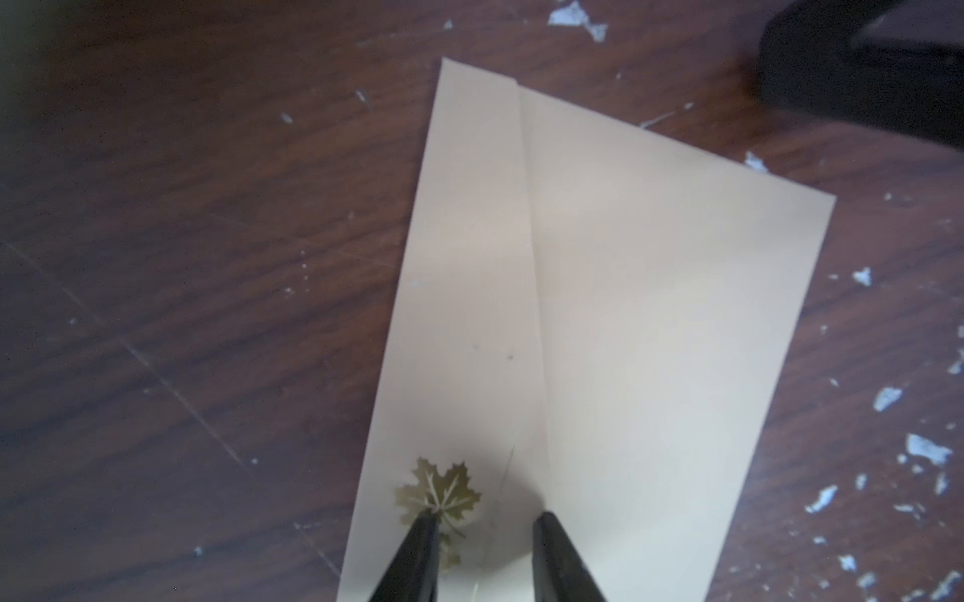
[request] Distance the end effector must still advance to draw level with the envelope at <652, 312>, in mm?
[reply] 19 mm
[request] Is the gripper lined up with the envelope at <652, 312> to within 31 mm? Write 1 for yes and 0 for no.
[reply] 0
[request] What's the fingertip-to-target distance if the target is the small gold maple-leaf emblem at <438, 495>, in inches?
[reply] 0.5 in
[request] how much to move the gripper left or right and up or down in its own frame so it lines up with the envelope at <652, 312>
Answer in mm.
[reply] 46 mm right, 46 mm up
